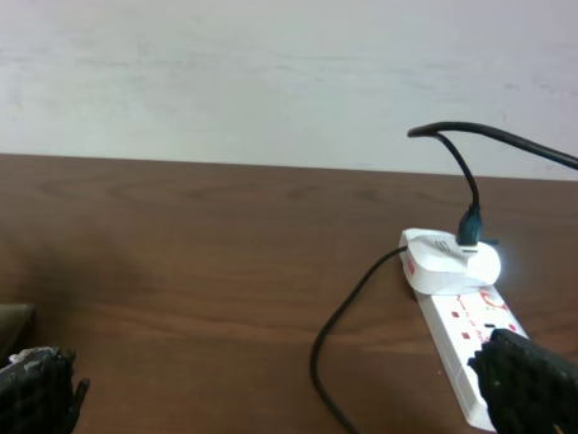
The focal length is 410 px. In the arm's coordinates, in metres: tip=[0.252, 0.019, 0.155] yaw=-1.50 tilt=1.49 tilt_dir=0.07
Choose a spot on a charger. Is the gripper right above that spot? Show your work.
Charger: at (449, 263)
Going straight down, the gripper lands: below the image
Error right in the image ≈ 0.154 m
Error up in the image ≈ 0.214 m
Image right, in the arm's axes = (cos(yaw), sin(yaw)) = (cos(-1.50), sin(-1.50)) = (0.071, -0.997)
Image up, in the arm's axes = (-sin(yaw), cos(yaw)) = (0.997, 0.071)
Move = error right * image right + error up * image up = 0.154 * (0.071, -0.997) + 0.214 * (0.997, 0.071) = (0.224, -0.138) m
Goal = tip + move = (0.252, 0.019) + (0.224, -0.138) = (0.476, -0.119) m
Length of the move = sqrt(0.224^2 + (-0.138)^2) = 0.263 m
Lined up (within 0.02 m)? 0.263 >= 0.02, so no
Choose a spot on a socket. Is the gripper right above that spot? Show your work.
Socket: at (464, 322)
Going straight down, the gripper lands: below the image
Error right in the image ≈ 0.154 m
Error up in the image ≈ 0.169 m
Image right, in the arm's axes = (cos(yaw), sin(yaw)) = (cos(-1.50), sin(-1.50)) = (0.071, -0.997)
Image up, in the arm's axes = (-sin(yaw), cos(yaw)) = (0.997, 0.071)
Move = error right * image right + error up * image up = 0.154 * (0.071, -0.997) + 0.169 * (0.997, 0.071) = (0.179, -0.142) m
Goal = tip + move = (0.252, 0.019) + (0.179, -0.142) = (0.431, -0.123) m
Length of the move = sqrt(0.179^2 + (-0.142)^2) = 0.228 m
Lined up (within 0.02 m)? 0.228 >= 0.02, so no
